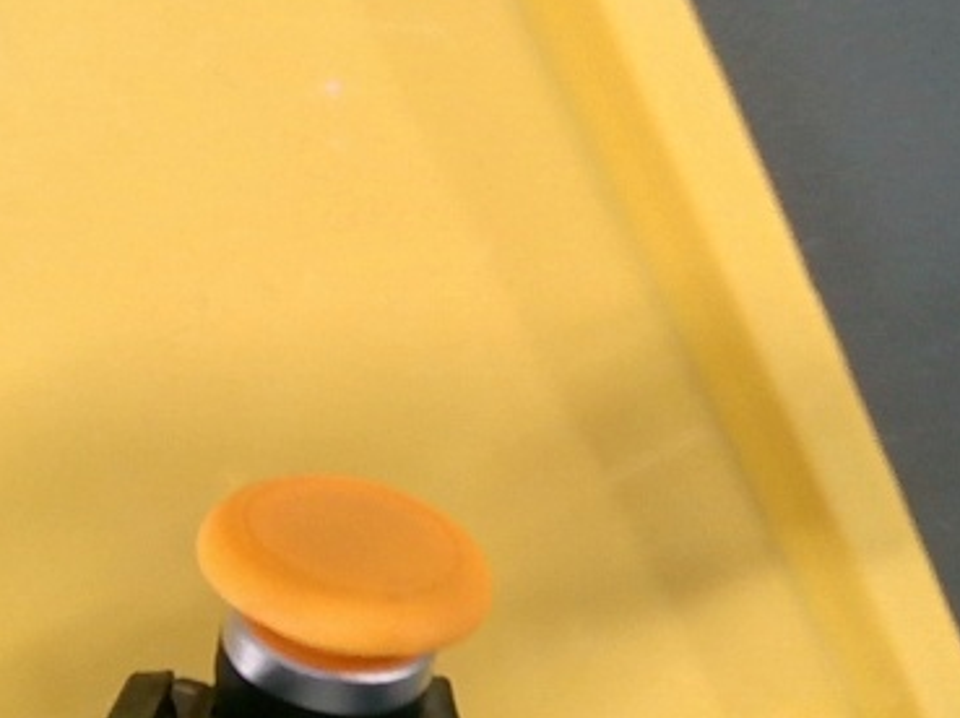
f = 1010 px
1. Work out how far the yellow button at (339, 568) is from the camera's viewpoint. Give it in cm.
12.8
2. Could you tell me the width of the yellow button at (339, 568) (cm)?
3.7
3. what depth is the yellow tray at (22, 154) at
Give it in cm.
22.0
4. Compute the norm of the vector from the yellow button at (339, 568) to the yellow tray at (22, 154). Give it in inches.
5.4
